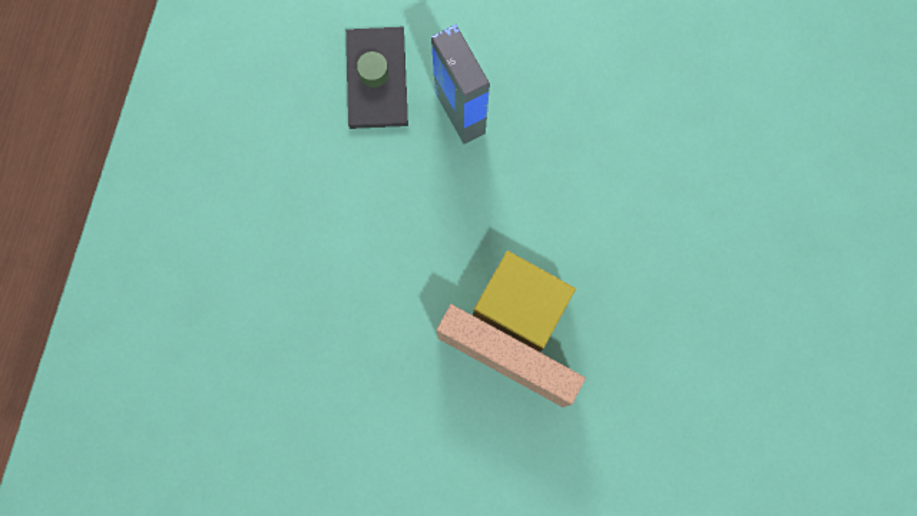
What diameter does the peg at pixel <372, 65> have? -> 24 millimetres
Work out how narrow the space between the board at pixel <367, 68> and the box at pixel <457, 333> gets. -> 159 millimetres
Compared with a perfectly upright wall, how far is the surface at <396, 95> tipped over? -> 90 degrees
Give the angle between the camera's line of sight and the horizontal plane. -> 79 degrees
